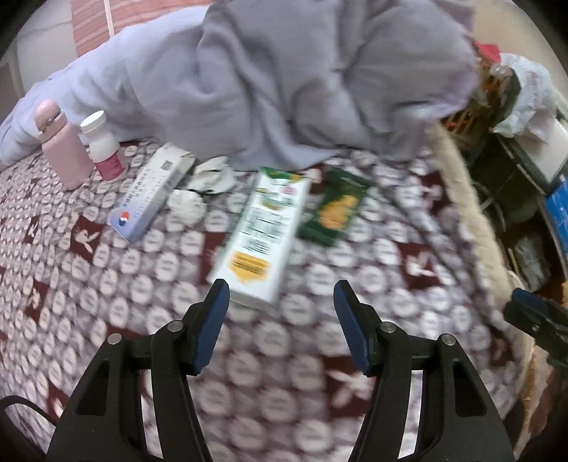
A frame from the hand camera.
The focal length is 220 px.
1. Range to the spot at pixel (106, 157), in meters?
0.220
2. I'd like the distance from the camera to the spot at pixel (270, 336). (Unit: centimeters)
16.2
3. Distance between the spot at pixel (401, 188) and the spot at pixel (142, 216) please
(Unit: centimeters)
29.2
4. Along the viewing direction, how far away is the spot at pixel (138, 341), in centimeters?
6.7
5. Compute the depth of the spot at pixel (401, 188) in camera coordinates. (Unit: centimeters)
22.4
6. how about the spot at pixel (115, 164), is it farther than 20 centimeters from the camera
yes
